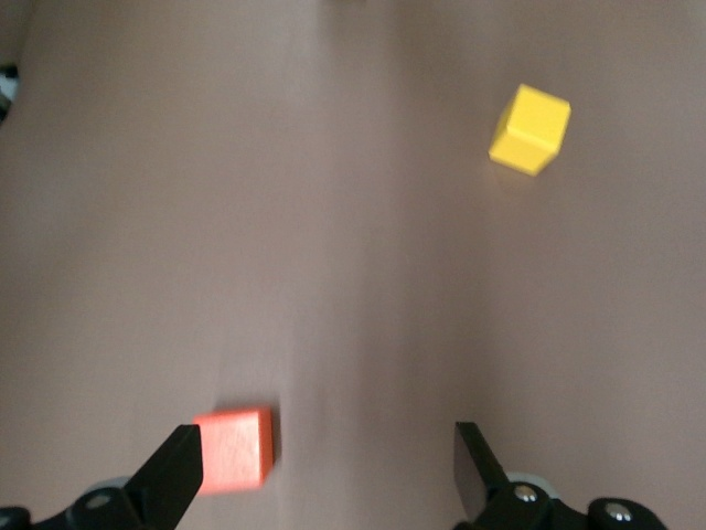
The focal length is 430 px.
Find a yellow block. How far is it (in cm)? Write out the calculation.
Position in the image: (530, 131)
Edge pixels: (516, 169), (545, 92)
Apparent size = sqrt((545 - 516)^2 + (169 - 92)^2) = 82 px
Real size: about 7.1 cm
Distance from the camera = focal length * real size / apparent size = 430 * 7.1 / 82 = 37.2 cm
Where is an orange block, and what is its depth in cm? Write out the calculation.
Position in the image: (234, 447)
Edge pixels: (232, 410), (238, 491)
Apparent size = sqrt((238 - 232)^2 + (491 - 410)^2) = 81 px
Real size: about 5.6 cm
Distance from the camera = focal length * real size / apparent size = 430 * 5.6 / 81 = 29.7 cm
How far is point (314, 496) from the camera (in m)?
0.339
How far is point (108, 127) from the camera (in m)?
0.405
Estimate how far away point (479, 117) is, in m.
0.428
